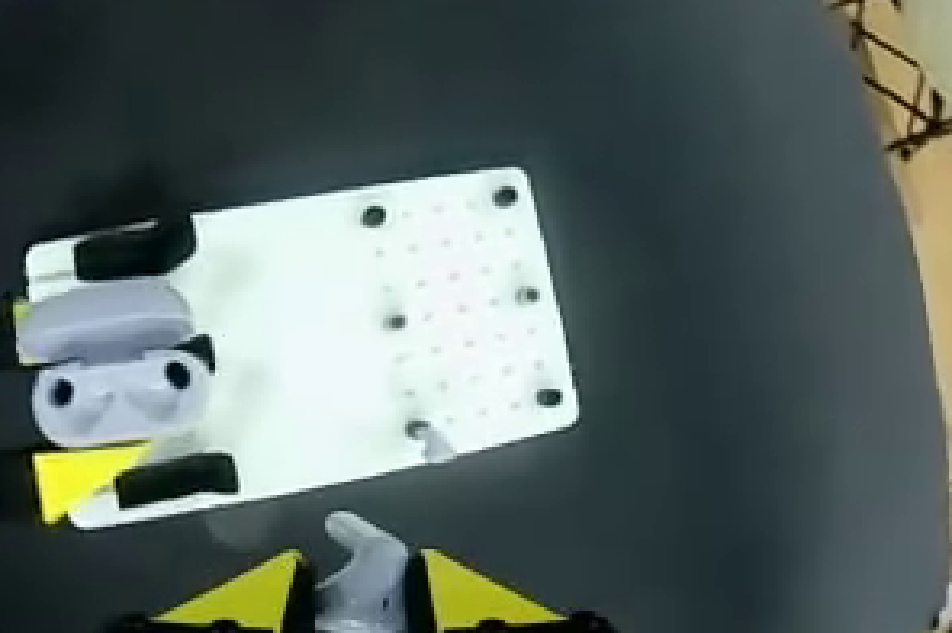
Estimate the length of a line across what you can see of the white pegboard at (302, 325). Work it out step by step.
Real span ≈ 15.6 cm
Endpoints: (282, 204), (330, 483)
Span in pixels = √((330 - 282)² + (483 - 204)²) = 283 px
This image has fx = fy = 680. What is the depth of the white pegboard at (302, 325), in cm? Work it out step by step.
Depth = focal length × real span / span in pixels = 680 × 15.6 / 283 = 37.5 cm
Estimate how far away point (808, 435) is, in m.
0.428
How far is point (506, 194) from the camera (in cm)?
39.1
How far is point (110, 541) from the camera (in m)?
0.339
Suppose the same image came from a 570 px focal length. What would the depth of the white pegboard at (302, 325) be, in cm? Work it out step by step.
Depth = focal length × real span / span in pixels = 570 × 15.6 / 283 = 31.4 cm
